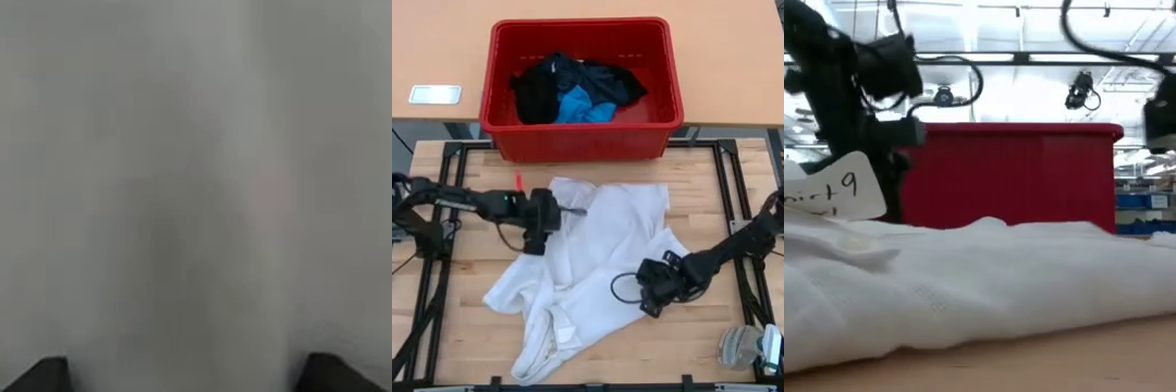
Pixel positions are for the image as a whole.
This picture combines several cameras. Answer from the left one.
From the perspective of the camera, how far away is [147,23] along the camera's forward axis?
0.10 metres

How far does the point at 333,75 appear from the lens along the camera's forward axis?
10.3 cm

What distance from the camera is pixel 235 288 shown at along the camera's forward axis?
0.10 meters

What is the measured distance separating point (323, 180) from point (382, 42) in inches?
0.79

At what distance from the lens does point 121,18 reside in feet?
0.34

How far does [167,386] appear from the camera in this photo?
10.5cm

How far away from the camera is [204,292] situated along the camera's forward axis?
0.343 feet

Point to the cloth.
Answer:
[73,123]

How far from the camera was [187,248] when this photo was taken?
0.344 feet

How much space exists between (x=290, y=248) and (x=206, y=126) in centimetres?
2.1

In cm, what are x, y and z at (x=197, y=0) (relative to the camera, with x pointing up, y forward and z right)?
(2.7, 10.3, 0.0)

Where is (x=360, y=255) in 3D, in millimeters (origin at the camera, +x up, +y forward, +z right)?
(-9, 104, 23)

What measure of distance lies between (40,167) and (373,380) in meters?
0.06

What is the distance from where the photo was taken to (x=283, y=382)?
10.4 centimetres
